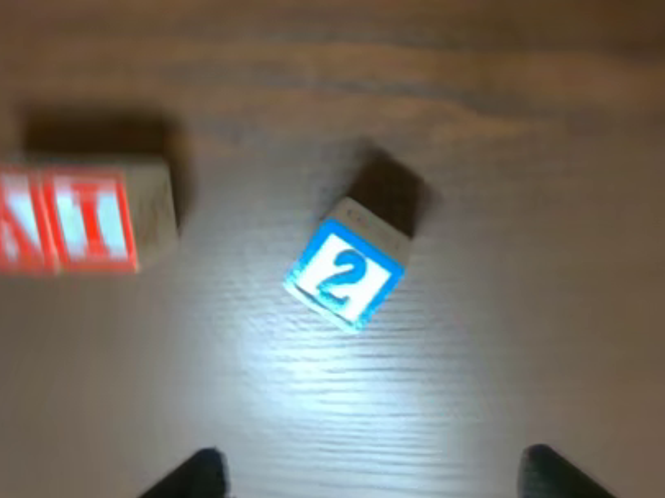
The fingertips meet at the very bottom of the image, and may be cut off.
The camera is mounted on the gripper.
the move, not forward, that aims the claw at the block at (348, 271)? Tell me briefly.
You'd go 0.6 centimeters to the left and 0.9 centimeters up.

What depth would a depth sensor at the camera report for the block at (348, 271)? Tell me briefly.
Roughly 16.4 centimeters.

